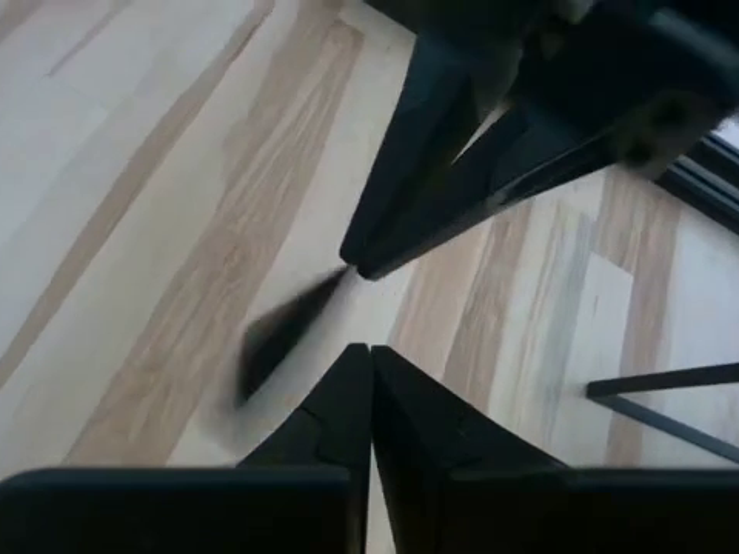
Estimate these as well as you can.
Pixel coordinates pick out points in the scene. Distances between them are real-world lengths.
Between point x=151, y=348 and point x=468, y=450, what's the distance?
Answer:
about 24 centimetres
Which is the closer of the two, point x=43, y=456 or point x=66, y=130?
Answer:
point x=43, y=456
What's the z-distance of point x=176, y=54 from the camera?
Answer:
about 33 centimetres
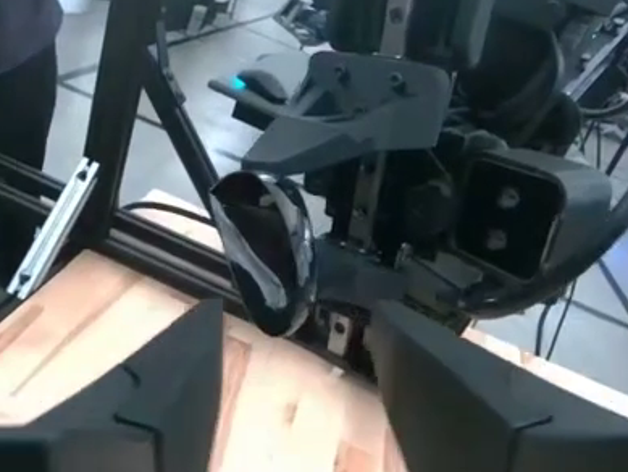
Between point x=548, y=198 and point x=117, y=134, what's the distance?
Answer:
about 41 centimetres
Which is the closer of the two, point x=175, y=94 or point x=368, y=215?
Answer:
point x=368, y=215
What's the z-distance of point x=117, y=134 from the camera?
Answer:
about 49 centimetres
